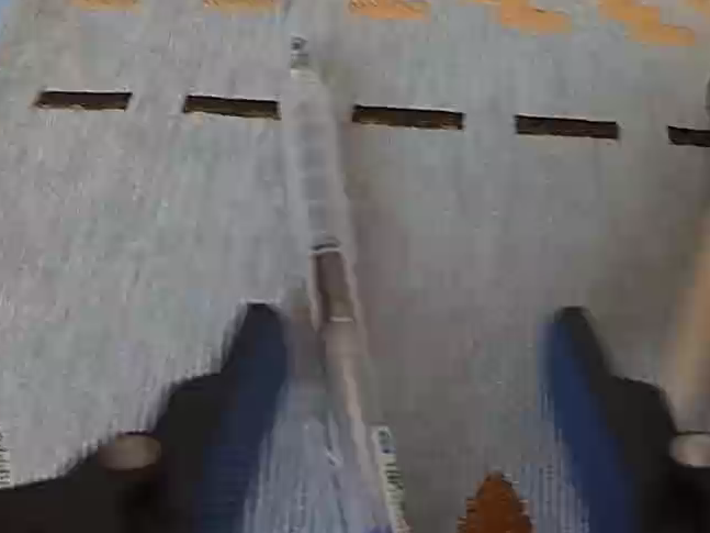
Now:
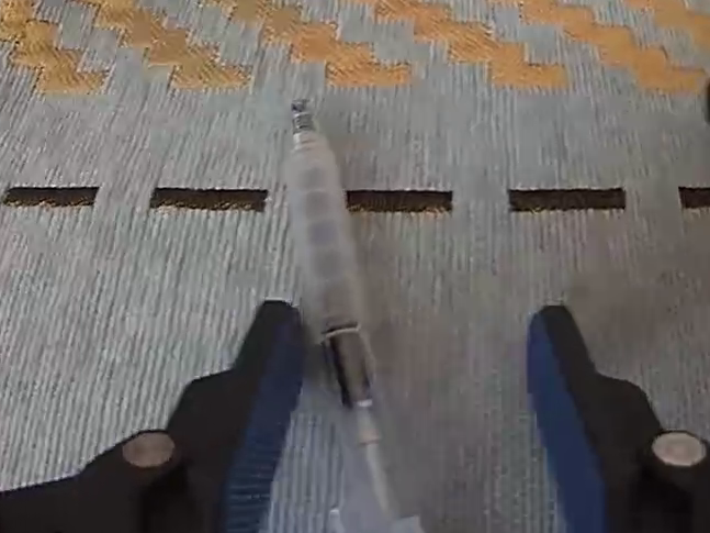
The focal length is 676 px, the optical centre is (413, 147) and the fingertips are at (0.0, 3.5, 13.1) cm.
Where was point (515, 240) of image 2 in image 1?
[519, 158]
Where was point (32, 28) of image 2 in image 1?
out of view
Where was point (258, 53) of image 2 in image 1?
out of view
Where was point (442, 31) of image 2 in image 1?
out of view
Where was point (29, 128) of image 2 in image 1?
[64, 37]
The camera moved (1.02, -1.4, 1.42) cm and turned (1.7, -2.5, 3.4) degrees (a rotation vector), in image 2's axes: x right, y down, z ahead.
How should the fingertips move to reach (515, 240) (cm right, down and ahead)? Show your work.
Match in image 1: (519, 158)
Lens distortion: small
With the camera's turn undone = (519, 158) rotated by (-1.7, 2.5, -3.4) degrees = (551, 171)
Disparity in y = 171 - 240 = -69 px
Pixels from centre = 171 - 147 = 24 px
Depth = (focal length * move down - pixels from centre * move ahead) / disparity = (676 * (-1.4) - 24 * 1.42) / (-69) = (-946.4 - 34.08) / (-69) = -980.48 / (-69) = 14.2 cm
Right of the camera = (x - centre x) * depth / focal length = (515 - 413) * 14.2 / 676 = 2.1 cm
Down from the camera = (y - centre y) * depth / focal length = (240 - 147) * 14.2 / 676 = 2.0 cm
From the fingertips = (right, down, depth) - fingertips = (2.1, 2.0, 14.2) - (0.0, 3.5, 13.1) = (2.1, -1.5, 1.1) cm
If I closed now, would that point be between the fingertips? maybe
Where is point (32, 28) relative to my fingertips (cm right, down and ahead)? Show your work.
Match in image 1: out of view, so can't triangulate
Depth ≈ 16.4 cm
Right of the camera ≈ -10.6 cm
Down from the camera ≈ -3.3 cm
From the fingertips = (right, down, depth) - fingertips = (-10.6, -3.3, 16.4) - (0.0, 3.5, 13.1) = (-10.6, -6.8, 3.3) cm
If I closed now, would that point be between the fingertips? no
